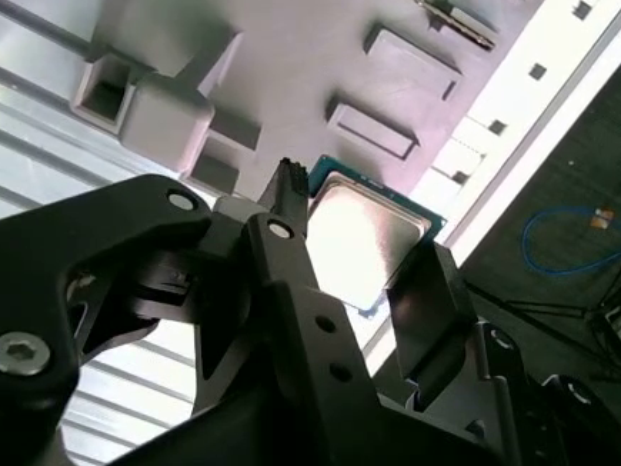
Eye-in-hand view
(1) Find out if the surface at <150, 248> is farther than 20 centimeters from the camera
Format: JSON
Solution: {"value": false}
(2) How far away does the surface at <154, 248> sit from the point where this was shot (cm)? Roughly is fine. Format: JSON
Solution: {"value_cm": 10}
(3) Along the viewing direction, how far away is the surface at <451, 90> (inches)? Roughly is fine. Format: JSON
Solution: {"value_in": 13}
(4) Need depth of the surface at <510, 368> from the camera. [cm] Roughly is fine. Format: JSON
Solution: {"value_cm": 11}
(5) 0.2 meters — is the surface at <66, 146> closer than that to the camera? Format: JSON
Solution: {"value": false}
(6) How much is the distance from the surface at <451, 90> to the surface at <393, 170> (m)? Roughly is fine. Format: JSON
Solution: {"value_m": 0.06}
